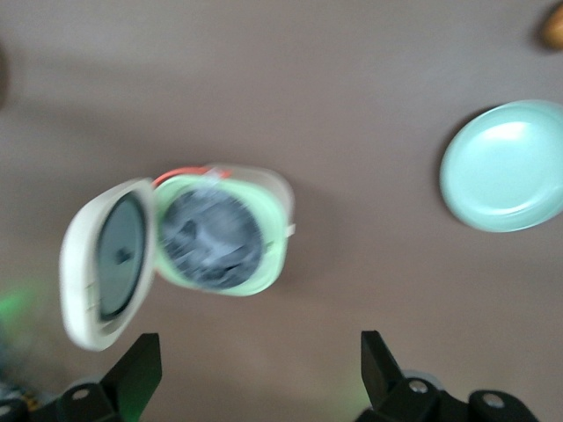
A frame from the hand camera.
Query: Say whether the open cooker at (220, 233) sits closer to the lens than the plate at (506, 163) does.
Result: yes
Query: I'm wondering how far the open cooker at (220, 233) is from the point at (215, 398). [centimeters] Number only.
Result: 50.7
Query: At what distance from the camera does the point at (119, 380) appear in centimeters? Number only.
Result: 10.4
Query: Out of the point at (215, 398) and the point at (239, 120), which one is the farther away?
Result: point at (215, 398)
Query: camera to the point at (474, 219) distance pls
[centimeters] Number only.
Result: 55.1
